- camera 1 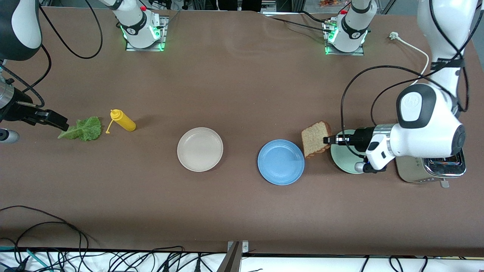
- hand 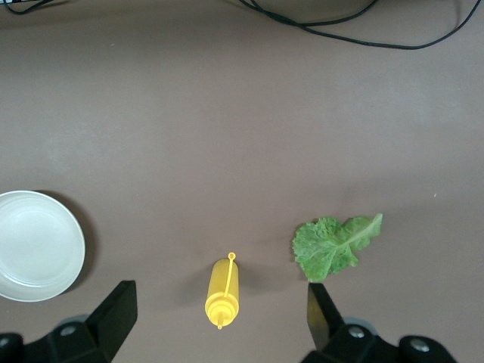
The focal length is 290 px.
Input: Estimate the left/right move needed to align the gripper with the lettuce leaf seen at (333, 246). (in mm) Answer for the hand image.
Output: 176 to the right
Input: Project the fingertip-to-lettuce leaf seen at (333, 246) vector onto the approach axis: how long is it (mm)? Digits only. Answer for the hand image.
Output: 356
